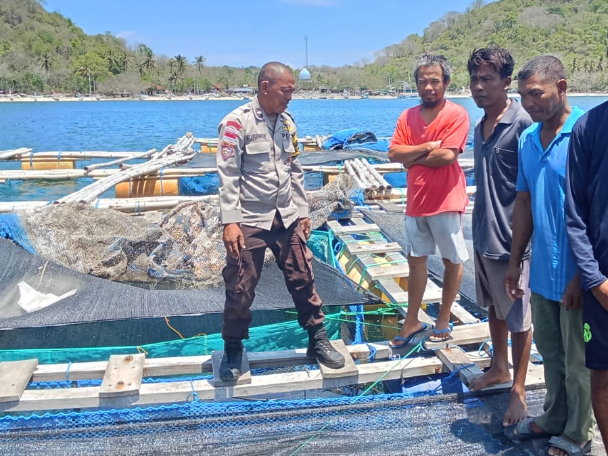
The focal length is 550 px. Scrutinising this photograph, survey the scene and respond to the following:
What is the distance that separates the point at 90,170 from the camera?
1183cm

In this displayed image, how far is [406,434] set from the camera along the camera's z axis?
8.44ft

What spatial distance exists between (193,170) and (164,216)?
5.41m

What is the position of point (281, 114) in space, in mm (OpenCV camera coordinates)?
(-130, -651, 3125)

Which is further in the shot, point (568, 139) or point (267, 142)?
point (267, 142)

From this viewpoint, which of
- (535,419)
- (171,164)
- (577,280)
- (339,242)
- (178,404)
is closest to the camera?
(577,280)

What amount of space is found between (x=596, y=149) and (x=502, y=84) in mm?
995

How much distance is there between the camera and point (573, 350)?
229 cm

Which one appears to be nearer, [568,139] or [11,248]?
[568,139]

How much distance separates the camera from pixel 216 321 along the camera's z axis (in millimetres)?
4720

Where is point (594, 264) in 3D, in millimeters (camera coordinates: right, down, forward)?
(1041, 132, 1911)

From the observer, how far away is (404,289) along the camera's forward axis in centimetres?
530

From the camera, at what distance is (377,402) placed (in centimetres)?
278

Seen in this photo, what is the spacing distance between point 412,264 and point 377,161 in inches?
420

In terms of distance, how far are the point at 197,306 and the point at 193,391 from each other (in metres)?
1.20

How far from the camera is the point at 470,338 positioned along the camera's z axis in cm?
357

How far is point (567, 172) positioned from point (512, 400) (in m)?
1.24

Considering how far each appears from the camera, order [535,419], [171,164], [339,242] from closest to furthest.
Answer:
[535,419] < [339,242] < [171,164]

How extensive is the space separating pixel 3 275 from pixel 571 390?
4.17 meters

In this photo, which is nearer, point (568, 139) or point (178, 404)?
point (568, 139)

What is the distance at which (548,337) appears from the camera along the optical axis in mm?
2424

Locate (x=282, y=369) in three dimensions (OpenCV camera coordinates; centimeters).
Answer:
(-14, 96, 381)

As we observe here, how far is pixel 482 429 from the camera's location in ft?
8.50
